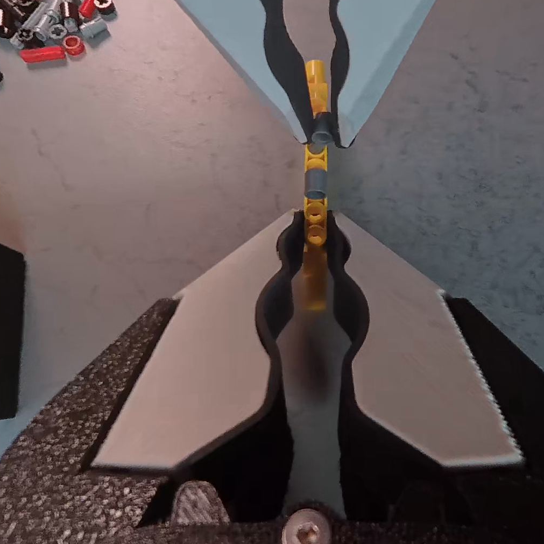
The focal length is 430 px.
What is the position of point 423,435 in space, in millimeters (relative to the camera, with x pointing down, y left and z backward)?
(26, -24, -66)

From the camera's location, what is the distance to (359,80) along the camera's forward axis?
10.6 centimetres

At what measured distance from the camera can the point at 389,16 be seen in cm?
9.0

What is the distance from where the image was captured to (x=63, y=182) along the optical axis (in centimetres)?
17.6

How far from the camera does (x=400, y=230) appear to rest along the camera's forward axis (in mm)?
162

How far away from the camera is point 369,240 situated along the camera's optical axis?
115mm

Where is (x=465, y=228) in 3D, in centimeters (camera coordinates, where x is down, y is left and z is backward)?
(-1.7, -7.6, -16.0)

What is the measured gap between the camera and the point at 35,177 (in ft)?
0.58

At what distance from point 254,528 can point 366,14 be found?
9.7cm

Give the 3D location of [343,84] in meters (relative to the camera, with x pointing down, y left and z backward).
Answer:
(-0.048, -0.019, -0.108)

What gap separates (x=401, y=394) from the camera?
73 millimetres

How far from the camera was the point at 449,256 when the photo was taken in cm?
15.8

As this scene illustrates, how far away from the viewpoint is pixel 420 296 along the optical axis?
0.09 meters
